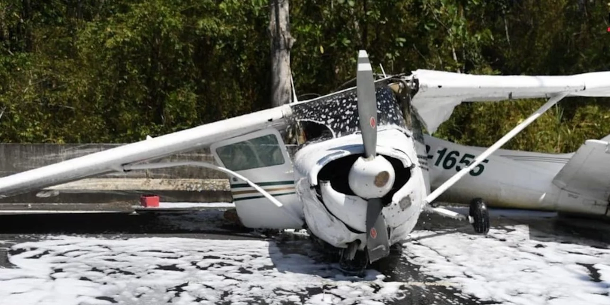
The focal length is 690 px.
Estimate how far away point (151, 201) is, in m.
12.320
